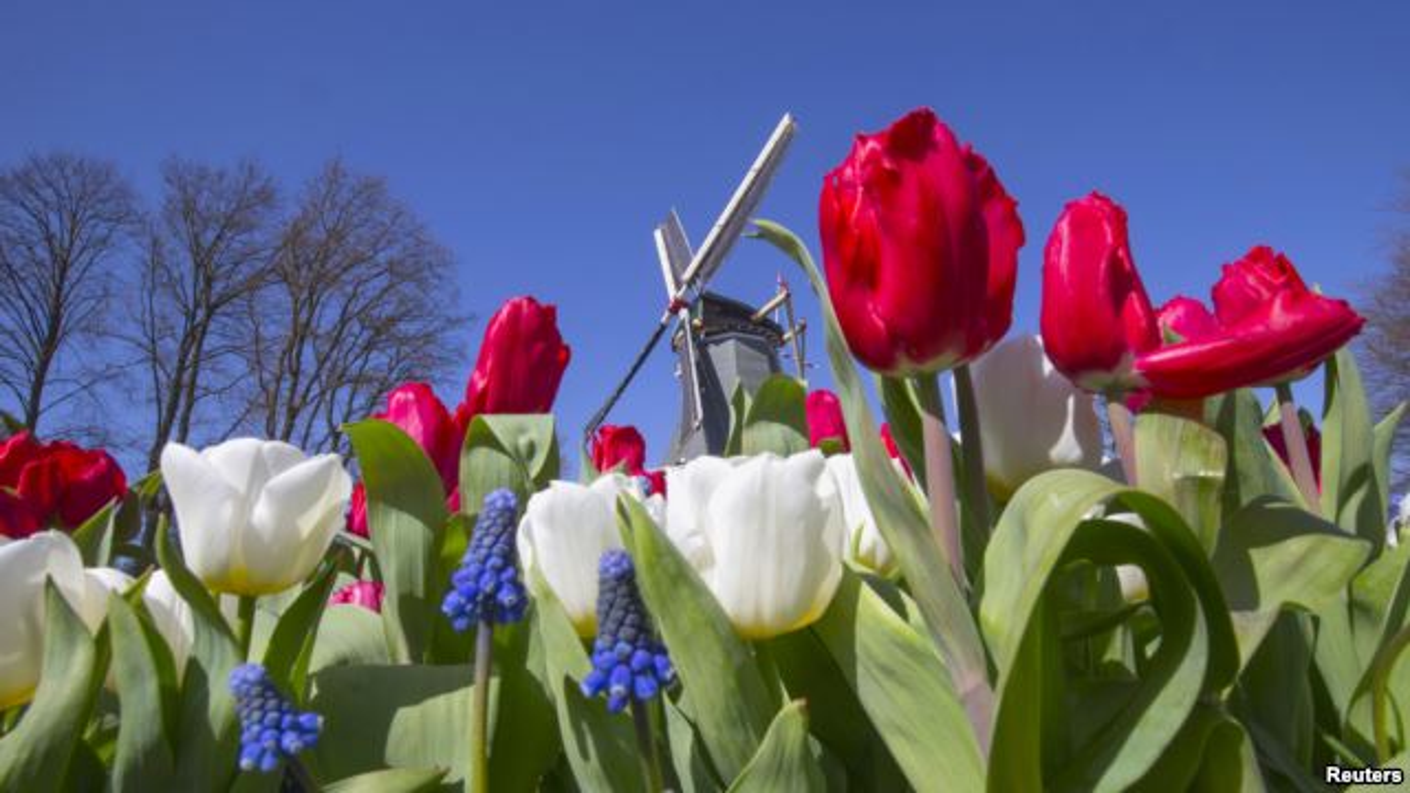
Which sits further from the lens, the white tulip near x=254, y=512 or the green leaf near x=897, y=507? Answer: white tulip
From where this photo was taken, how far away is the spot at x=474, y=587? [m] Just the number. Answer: 0.373
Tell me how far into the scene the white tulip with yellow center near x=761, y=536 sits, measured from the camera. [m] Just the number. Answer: 0.397
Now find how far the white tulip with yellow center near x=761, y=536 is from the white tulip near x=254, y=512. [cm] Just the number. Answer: 16.7
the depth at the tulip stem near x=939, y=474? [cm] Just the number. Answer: 41.0
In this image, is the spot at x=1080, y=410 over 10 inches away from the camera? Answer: yes
